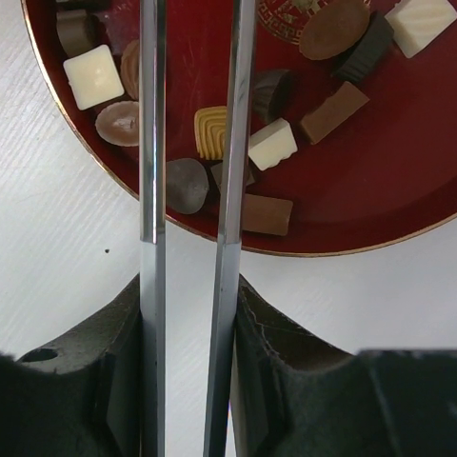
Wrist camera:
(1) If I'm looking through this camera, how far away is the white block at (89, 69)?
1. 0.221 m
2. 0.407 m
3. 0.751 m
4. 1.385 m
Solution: 1.
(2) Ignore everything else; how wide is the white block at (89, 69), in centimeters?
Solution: 2.6 cm.
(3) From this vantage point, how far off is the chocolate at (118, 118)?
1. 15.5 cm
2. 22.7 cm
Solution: 2.
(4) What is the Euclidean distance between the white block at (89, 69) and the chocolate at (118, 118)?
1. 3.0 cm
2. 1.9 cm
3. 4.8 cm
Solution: 1.
